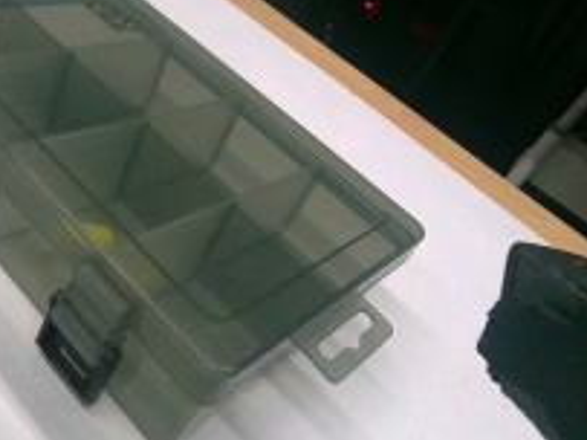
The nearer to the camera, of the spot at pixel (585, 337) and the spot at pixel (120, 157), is the spot at pixel (585, 337).
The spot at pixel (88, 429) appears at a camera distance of 175 mm.
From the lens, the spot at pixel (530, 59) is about 1916 mm away.
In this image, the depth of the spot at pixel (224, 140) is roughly 293 mm.
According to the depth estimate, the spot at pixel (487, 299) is 335 mm from the camera.
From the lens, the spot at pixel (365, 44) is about 2132 mm away.
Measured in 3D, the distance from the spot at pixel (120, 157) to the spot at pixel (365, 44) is 1997 mm.
